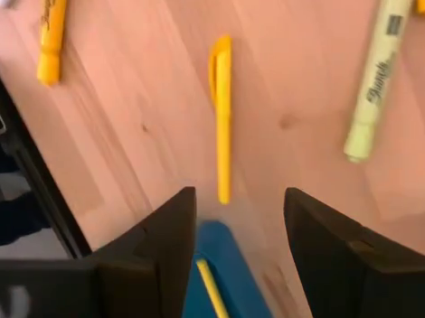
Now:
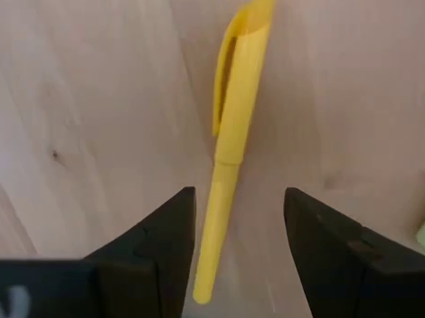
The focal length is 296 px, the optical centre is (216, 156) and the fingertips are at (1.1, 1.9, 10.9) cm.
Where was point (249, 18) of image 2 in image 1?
[219, 47]
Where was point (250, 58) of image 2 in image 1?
[224, 63]
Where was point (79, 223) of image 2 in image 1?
[158, 166]
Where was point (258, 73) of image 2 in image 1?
[229, 70]
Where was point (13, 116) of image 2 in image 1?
[126, 112]
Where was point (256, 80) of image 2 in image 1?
[228, 73]
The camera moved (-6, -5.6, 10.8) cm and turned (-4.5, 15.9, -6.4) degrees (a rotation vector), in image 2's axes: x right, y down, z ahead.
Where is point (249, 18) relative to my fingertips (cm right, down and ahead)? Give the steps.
In image 1: (219, 47)
Lens distortion: small
With the camera's turn undone = (219, 47) rotated by (4.5, -15.9, 6.4) degrees = (148, 12)
Disparity in x = 148 - 249 = -101 px
Pixels from centre = 148 - 216 = -68 px
Depth = (focal length * move right - pixels from centre * move ahead) / disparity = (296 * (-6) - (-68) * 10.8) / (-101) = (-1776 - (-734.4)) / (-101) = -1041.6 / (-101) = 10.3 cm
Right of the camera = (x - centre x) * depth / focal length = (249 - 216) * 10.3 / 296 = 1.1 cm
Down from the camera = (y - centre y) * depth / focal length = (18 - 156) * 10.3 / 296 = -4.8 cm
Offset = (right, down, depth) - fingertips = (1.1, -4.8, 10.3) - (1.1, 1.9, 10.9) = (0.0, -6.7, -0.6) cm
Between the fingers? no
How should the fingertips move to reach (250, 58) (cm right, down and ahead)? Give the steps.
In image 1: (224, 63)
Lens distortion: small
With the camera's turn undone = (224, 63) rotated by (4.5, -15.9, 6.4) degrees = (152, 31)
Disparity in x = 152 - 250 = -98 px
Pixels from centre = 152 - 216 = -64 px
Depth = (focal length * move right - pixels from centre * move ahead) / disparity = (296 * (-6) - (-64) * 10.8) / (-98) = (-1776 - (-691.2)) / (-98) = -1084.8 / (-98) = 11.1 cm
Right of the camera = (x - centre x) * depth / focal length = (250 - 216) * 11.1 / 296 = 1.3 cm
Down from the camera = (y - centre y) * depth / focal length = (58 - 156) * 11.1 / 296 = -3.7 cm
Offset = (right, down, depth) - fingertips = (1.3, -3.7, 11.1) - (1.1, 1.9, 10.9) = (0.2, -5.6, 0.2) cm
Between the fingers? no
